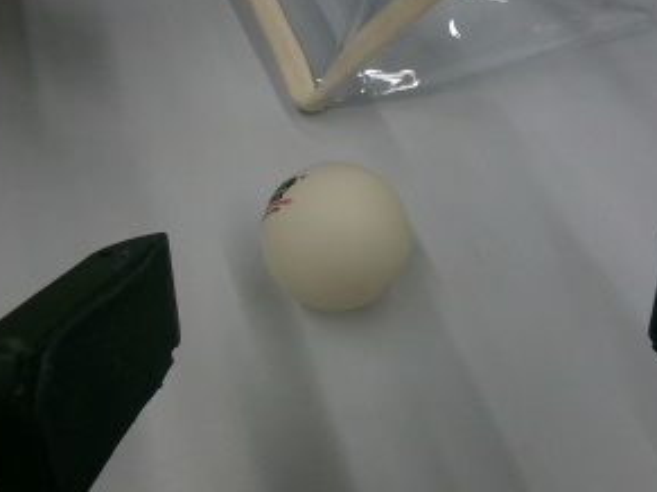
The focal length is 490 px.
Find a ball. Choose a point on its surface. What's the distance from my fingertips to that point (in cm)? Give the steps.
Where the fingertips would meet: at (410, 249), depth ≈ 11.2 cm
Ball: at (335, 235), depth ≈ 11.5 cm
Forward = object depth − fingertip depth = 11.5 − 11.2 = 0.3 cm
Right of the fingertips ≈ -1.7 cm
Down from the fingertips ≈ -0.3 cm
Total distance = √(forward² + right² + down²) = √(0.3² + (-1.7)² + (-0.3)²) = 1.8 cm
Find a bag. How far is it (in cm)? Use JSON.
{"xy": [527, 7], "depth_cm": 21.4}
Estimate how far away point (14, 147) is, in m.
0.16
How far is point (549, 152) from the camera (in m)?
0.18
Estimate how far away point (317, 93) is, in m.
0.17
